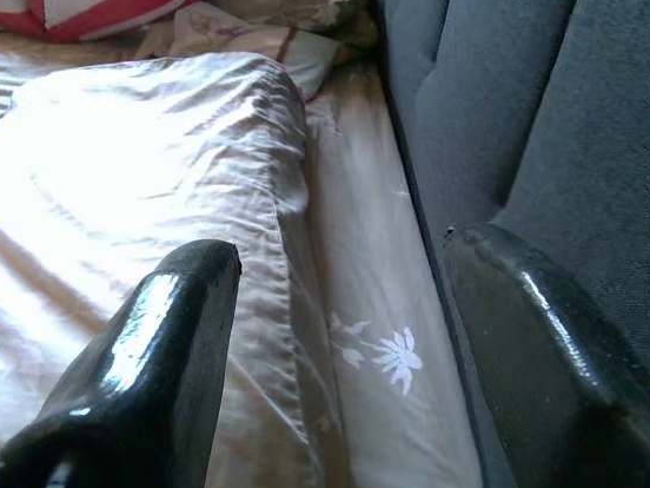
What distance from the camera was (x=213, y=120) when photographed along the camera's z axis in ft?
1.727

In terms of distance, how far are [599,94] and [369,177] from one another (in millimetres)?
475

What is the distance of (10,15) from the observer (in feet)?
3.031

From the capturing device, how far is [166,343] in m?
0.063

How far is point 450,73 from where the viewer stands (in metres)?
0.434

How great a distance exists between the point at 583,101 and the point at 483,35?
0.160 metres

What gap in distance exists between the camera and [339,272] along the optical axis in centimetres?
53.5

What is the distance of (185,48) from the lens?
2.727 feet

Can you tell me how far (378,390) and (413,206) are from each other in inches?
10.87

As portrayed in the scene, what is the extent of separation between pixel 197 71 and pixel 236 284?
1.906 feet

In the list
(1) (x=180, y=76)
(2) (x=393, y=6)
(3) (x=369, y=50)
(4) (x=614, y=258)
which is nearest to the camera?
(4) (x=614, y=258)

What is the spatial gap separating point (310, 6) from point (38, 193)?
1.873ft

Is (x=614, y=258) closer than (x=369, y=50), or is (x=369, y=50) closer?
(x=614, y=258)

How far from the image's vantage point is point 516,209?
11.63 inches

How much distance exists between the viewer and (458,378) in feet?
1.460

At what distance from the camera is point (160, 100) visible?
0.581 meters

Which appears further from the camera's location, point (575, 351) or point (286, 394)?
point (286, 394)

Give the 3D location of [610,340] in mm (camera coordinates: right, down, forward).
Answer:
(38, 13, 61)

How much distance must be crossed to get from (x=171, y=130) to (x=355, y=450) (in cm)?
37.9

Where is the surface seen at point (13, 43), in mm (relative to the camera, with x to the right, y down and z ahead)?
(-617, -398, 945)

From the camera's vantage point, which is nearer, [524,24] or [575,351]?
[575,351]

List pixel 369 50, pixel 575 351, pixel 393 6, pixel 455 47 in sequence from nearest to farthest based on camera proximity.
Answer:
pixel 575 351 < pixel 455 47 < pixel 393 6 < pixel 369 50

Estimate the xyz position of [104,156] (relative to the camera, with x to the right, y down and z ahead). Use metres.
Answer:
(-0.231, -0.092, 0.498)
